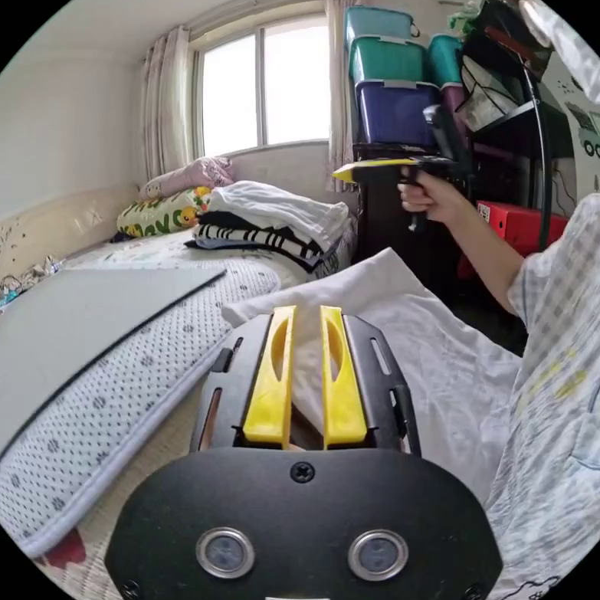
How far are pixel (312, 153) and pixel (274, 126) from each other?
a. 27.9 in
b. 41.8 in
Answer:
a
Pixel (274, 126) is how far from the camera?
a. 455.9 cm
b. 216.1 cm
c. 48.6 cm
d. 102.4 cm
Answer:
b
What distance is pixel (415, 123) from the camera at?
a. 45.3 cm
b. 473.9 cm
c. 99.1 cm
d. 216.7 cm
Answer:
c
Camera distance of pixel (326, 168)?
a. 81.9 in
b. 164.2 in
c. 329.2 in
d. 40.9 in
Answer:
a
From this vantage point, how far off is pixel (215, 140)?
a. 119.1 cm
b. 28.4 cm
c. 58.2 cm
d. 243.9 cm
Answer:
d
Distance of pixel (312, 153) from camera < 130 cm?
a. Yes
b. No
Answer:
b
